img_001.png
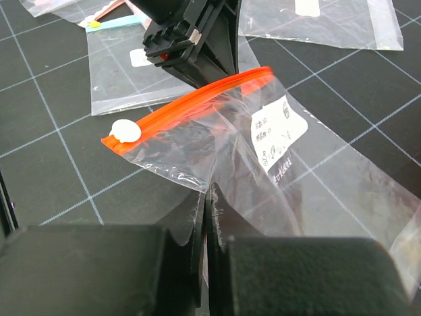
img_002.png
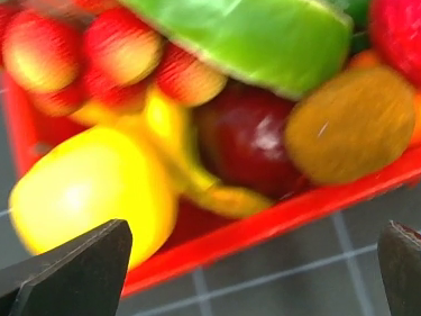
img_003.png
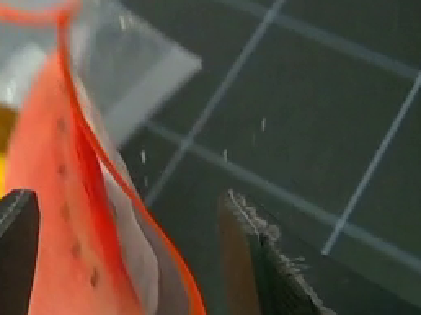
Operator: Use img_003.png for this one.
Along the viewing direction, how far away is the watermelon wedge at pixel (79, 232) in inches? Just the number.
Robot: 9
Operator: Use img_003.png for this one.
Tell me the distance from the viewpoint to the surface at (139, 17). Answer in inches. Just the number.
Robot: 17
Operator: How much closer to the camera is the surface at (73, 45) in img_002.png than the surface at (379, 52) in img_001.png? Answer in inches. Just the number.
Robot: 6
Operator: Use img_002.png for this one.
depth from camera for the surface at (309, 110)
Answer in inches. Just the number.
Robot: 8
